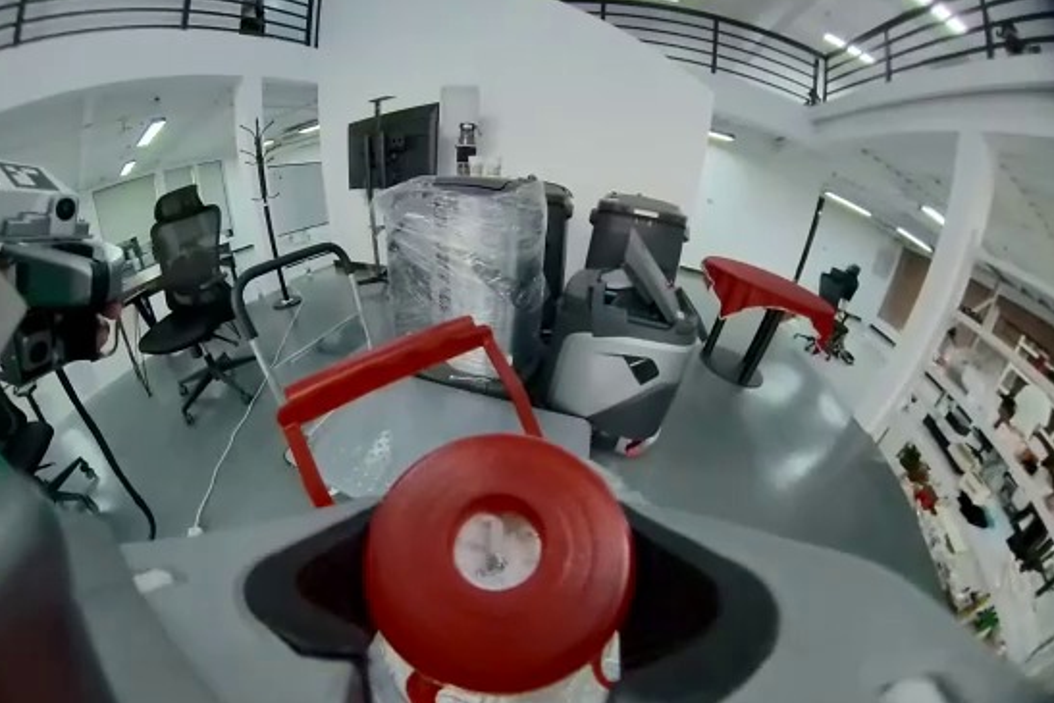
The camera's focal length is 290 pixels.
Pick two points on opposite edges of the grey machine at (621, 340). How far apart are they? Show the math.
Physical size ≈ 51.7 cm
Edges: (559, 313), (684, 368)
Size in pixels = √((684 - 559)² + (368 - 313)²) = 137 px
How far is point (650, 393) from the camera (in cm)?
105.4
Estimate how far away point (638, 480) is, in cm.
117.8
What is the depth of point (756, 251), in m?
3.892
